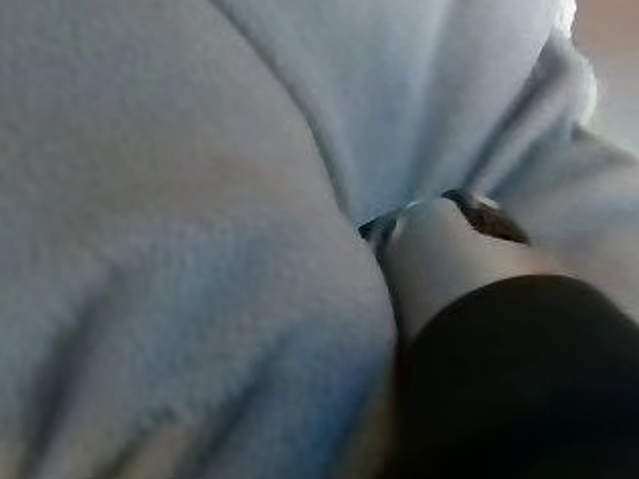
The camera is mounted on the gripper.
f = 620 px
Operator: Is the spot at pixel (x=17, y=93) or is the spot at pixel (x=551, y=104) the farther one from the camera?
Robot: The spot at pixel (x=551, y=104).
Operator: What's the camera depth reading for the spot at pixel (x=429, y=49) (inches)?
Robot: Approximately 3.9 in.
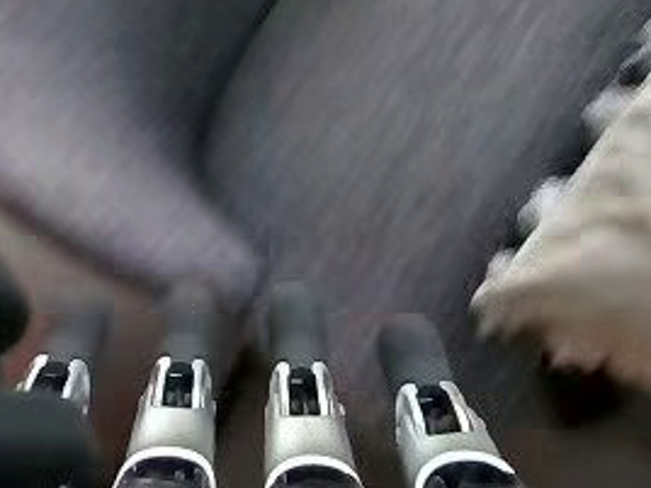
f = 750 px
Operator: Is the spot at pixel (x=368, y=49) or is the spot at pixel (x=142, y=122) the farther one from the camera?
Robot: The spot at pixel (x=142, y=122).
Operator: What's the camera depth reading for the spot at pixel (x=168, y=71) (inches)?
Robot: Approximately 41.1 in.
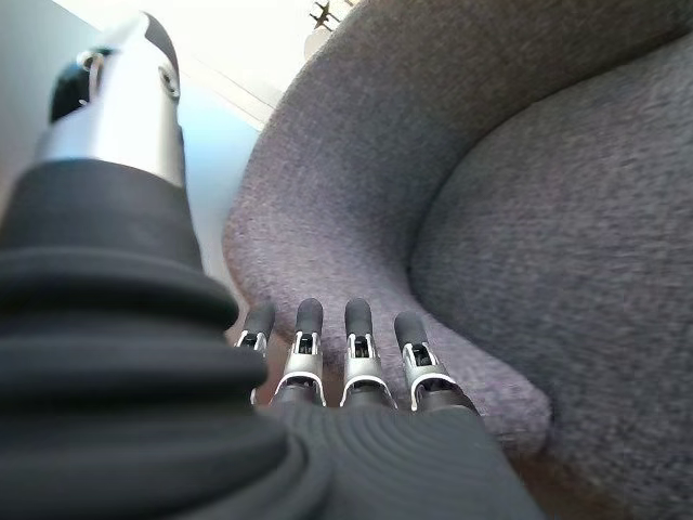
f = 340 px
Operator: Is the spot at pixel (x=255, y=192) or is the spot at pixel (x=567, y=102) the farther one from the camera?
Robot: The spot at pixel (x=255, y=192).
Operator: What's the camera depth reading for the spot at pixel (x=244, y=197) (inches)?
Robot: Approximately 27.4 in.
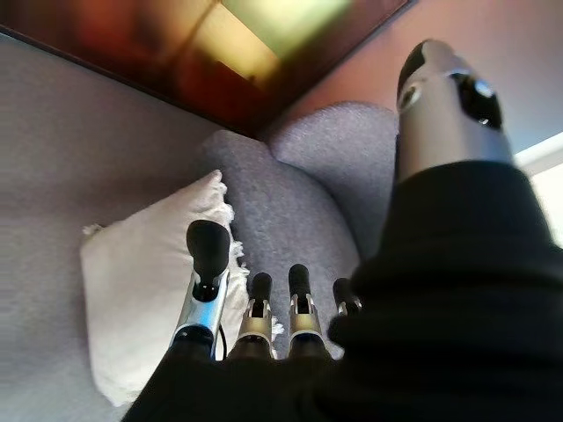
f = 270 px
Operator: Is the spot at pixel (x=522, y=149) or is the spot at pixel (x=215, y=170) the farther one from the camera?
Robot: The spot at pixel (x=522, y=149).
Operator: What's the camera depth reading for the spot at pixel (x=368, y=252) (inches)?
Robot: Approximately 41.3 in.
